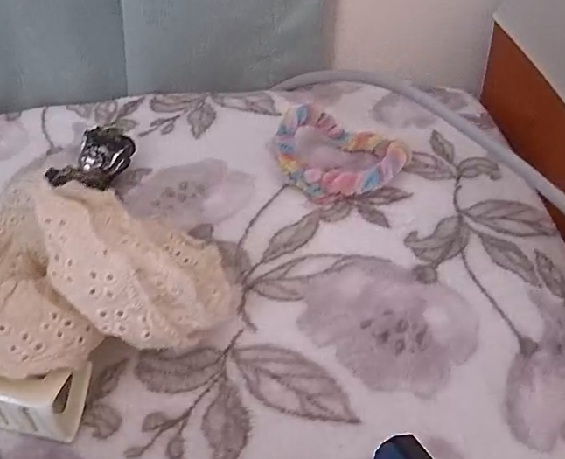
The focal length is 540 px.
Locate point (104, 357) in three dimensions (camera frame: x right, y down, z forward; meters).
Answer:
(-0.069, 0.050, 0.200)

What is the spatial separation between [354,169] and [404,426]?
14.1cm

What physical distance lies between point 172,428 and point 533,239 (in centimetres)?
19.1

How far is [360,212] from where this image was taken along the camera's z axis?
26.0 cm

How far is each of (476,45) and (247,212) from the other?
22.0 centimetres

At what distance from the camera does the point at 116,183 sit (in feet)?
0.91

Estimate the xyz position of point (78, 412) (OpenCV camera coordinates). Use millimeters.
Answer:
(-71, 66, 175)

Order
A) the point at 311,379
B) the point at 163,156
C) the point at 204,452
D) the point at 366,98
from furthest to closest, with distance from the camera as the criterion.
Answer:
the point at 366,98 → the point at 163,156 → the point at 311,379 → the point at 204,452

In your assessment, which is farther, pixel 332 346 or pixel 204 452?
pixel 332 346

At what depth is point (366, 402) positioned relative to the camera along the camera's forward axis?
0.19 meters

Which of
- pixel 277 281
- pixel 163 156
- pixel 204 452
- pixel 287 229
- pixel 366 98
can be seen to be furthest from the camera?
pixel 366 98

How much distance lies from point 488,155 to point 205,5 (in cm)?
18.2

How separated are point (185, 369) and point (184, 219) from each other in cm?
8.4

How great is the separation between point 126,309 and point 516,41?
27.3 centimetres

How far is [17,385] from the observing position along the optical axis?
0.16 meters

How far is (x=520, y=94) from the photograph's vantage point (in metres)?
0.30

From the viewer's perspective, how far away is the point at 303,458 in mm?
173

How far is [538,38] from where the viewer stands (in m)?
0.27

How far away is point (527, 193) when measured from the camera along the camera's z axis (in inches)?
10.77

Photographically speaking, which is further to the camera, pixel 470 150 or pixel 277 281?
pixel 470 150

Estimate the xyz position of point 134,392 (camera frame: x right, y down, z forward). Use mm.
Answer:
(-54, 61, 189)

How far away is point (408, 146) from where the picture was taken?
0.30 meters

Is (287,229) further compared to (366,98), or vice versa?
(366,98)
